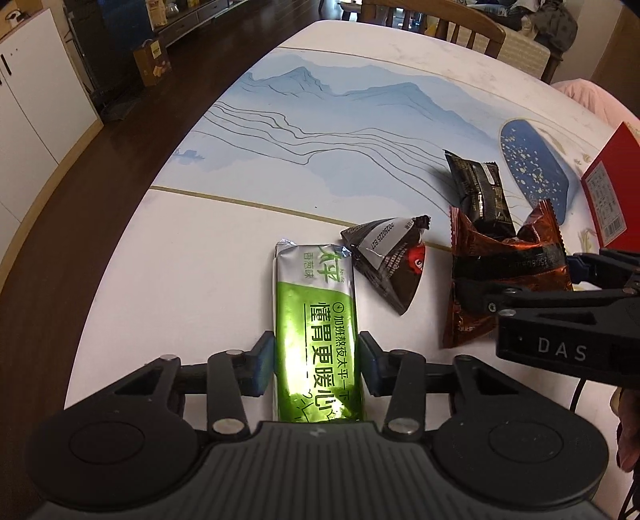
Can you estimate how far point 403,66 is from point 481,203 (millimetres)?
Answer: Around 266mm, point to point.
Camera-wise, point 403,66 or point 157,123, which is closer?
Answer: Point 403,66 is closest.
what is the distance from camera to point 441,261 minus the distance to point 462,240
[millimetres]
Answer: Point 441,261 is farther by 27mm.
Estimate, in the real 3D scene, the distance from point 441,261 to point 202,403. [millimetres]
Answer: About 179mm apart.
